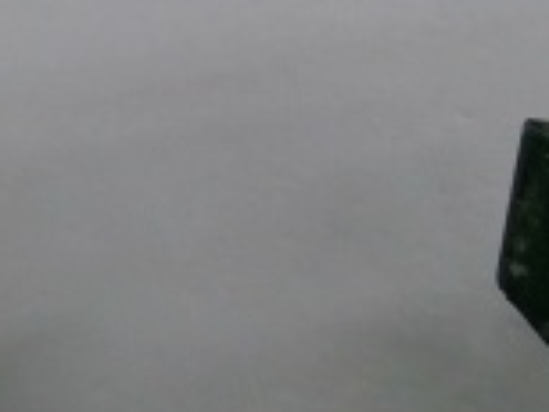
Camera-wise, the surface at 30,48 or the surface at 435,349, which is closer?

It looks like the surface at 435,349 is nearer.

what is distance of the surface at 281,370 to the camera
Roughly is fine.

About 125 mm.

Tell me how far into the scene the surface at 278,216 sits, measured from the camera. Roughly is fine.

Depth: 138 mm.

Distance from camera to the surface at 130,367: does it exceed 300 mm?

nope

How far off is the surface at 482,349 from whoever took this picture? Roughly is fine.

About 127 mm from the camera.

